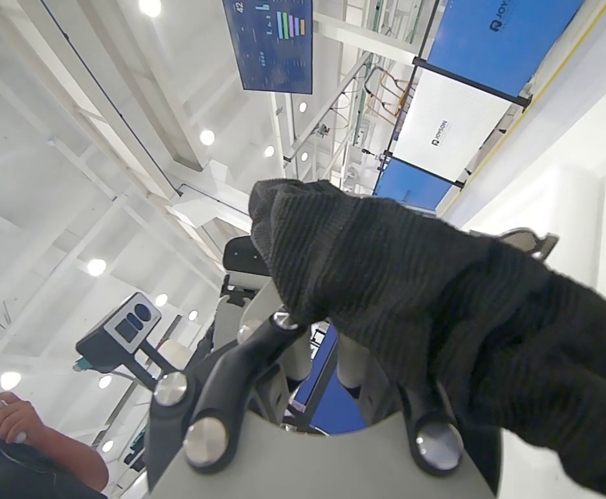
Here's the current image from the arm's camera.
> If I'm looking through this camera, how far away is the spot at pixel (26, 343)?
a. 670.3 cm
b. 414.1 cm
b
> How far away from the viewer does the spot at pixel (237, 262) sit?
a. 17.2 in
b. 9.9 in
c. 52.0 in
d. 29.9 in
b
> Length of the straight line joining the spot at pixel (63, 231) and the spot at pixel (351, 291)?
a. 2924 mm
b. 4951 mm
b
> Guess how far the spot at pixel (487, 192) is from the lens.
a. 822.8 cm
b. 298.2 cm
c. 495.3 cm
b
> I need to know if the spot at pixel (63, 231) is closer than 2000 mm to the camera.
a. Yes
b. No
b
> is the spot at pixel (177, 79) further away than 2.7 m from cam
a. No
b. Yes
b
